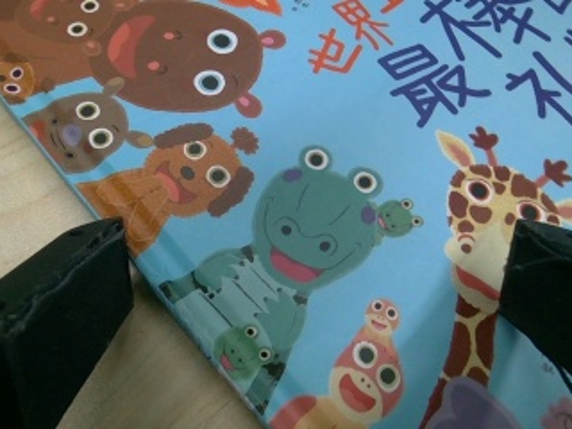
> Of the two, point (415,345) and point (467,65), which one is farther back? Tell me briefly.
That's point (467,65).
> Camera distance of point (476,122) in cm? Roughly is fine. Tell me briefly.
11 cm, roughly.
> Would you say point (506,63) is behind point (363,126), depth-wise, from the camera's view? Return a boolean.
true
> How much distance separates the camera from point (120,143) in cm? Roughly is fine. Tell me briefly.
It's roughly 9 cm from the lens.
